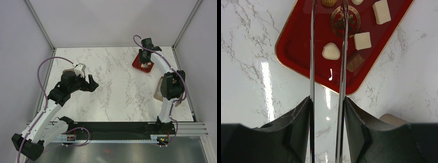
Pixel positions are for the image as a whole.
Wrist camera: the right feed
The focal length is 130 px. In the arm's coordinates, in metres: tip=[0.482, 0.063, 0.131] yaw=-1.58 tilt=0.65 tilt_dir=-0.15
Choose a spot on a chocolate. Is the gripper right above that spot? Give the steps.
Chocolate: pixel (355, 62)
Where the gripper would land: (321, 81)
Error right in the image: about 0.062 m
Error up in the image: about 0.034 m
Image right, in the arm's axes = (cos(yaw), sin(yaw)) = (cos(-1.58), sin(-1.58)) = (-0.009, -1.000)
Image up, in the arm's axes = (-sin(yaw), cos(yaw)) = (1.000, -0.009)
Move = error right * image right + error up * image up = 0.062 * (-0.009, -1.000) + 0.034 * (1.000, -0.009) = (0.033, -0.062) m
Target = tip + move = (0.482, 0.063) + (0.033, -0.062) = (0.515, 0.001) m
Distance to move = sqrt(0.033^2 + (-0.062)^2) = 0.070 m
Lined up (within 0.02 m)? 0.070 >= 0.02, so no
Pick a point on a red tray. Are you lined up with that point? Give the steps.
Red tray: pixel (298, 54)
Where the gripper would land: (321, 81)
Error right in the image: about -0.039 m
Error up in the image: about 0.049 m
Image right, in the arm's axes = (cos(yaw), sin(yaw)) = (cos(-1.58), sin(-1.58)) = (-0.009, -1.000)
Image up, in the arm's axes = (-sin(yaw), cos(yaw)) = (1.000, -0.009)
Move = error right * image right + error up * image up = -0.039 * (-0.009, -1.000) + 0.049 * (1.000, -0.009) = (0.049, 0.039) m
Target = tip + move = (0.482, 0.063) + (0.049, 0.039) = (0.531, 0.102) m
Distance to move = sqrt(0.049^2 + 0.039^2) = 0.063 m
Lined up (within 0.02 m)? 0.063 >= 0.02, so no
